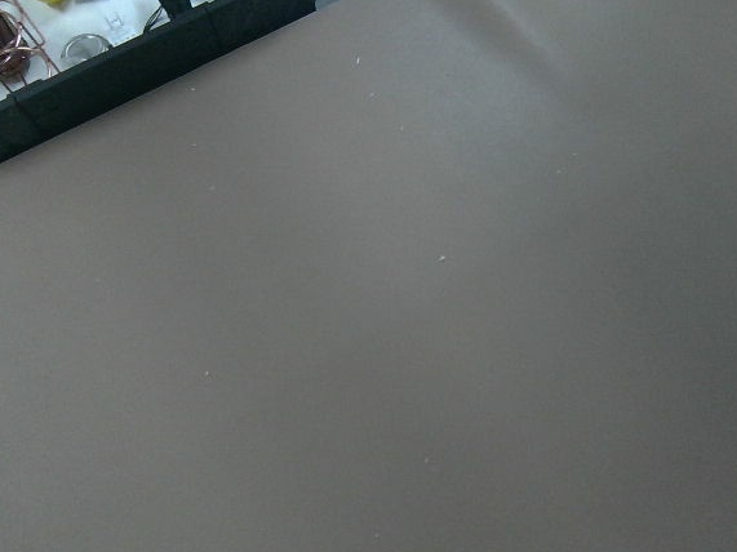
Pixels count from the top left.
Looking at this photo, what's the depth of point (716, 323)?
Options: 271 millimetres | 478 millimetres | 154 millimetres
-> 478 millimetres
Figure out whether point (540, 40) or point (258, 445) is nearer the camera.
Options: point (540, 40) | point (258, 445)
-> point (258, 445)
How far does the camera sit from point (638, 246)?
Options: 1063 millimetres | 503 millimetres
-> 503 millimetres
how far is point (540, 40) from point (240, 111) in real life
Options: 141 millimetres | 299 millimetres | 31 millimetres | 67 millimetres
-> 299 millimetres
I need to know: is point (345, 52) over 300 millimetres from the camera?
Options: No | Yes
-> Yes
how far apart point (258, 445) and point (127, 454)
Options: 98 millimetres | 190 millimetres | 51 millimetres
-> 98 millimetres
